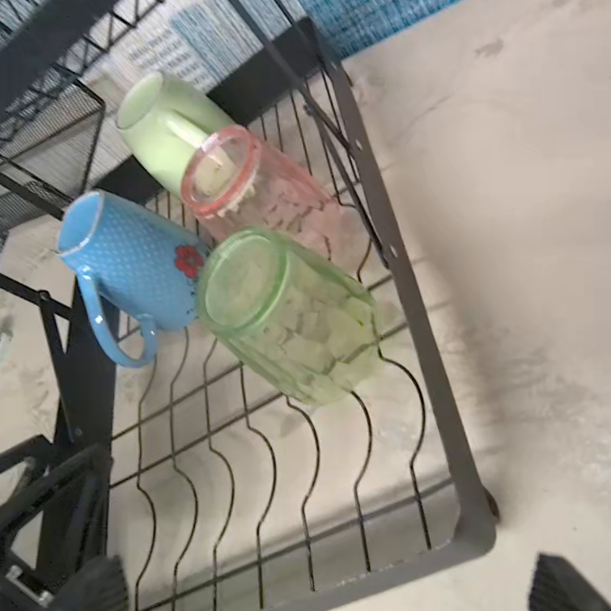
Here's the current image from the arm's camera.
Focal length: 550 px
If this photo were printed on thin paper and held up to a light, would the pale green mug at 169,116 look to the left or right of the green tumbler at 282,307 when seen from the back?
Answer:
right
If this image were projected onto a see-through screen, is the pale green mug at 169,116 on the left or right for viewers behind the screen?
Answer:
right
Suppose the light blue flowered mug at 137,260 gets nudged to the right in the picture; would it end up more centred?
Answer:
yes
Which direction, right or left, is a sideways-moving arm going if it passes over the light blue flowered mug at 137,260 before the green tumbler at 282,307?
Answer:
right
